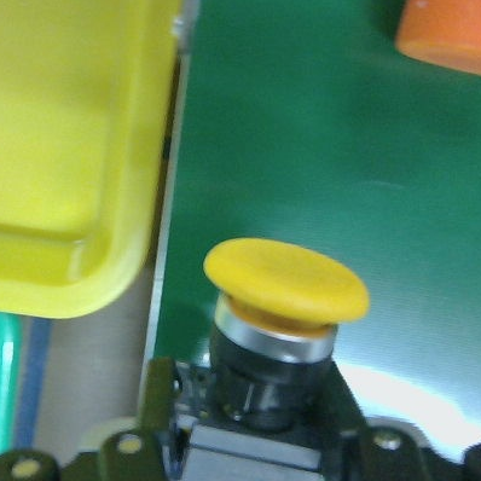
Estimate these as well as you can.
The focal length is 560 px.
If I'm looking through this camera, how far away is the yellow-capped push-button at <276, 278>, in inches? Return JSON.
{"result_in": 5.2}

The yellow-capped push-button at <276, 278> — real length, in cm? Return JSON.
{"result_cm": 4.0}

